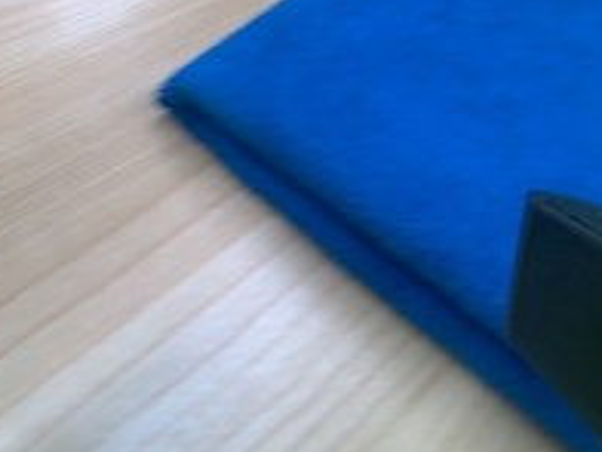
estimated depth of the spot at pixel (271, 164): 6.7 inches
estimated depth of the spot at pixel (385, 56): 7.4 inches
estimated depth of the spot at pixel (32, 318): 5.7 inches
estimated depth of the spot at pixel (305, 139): 6.6 inches
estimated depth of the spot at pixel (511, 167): 6.9 inches
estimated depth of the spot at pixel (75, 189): 6.5 inches
